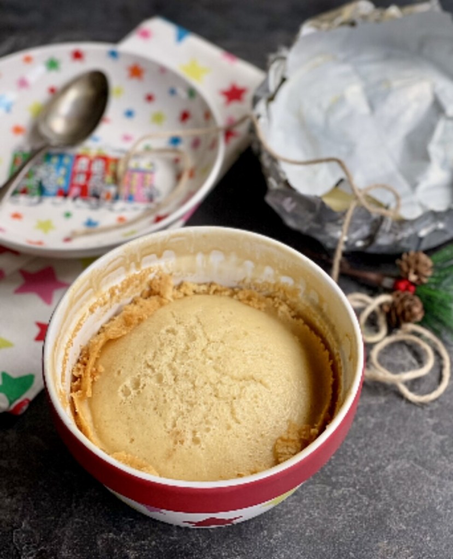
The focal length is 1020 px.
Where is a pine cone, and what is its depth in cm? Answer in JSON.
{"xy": [404, 308], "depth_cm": 54.7}
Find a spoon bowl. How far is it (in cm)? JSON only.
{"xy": [74, 111], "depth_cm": 64.3}
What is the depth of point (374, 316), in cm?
56.3
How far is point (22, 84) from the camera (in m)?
0.65
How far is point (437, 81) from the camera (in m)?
0.61
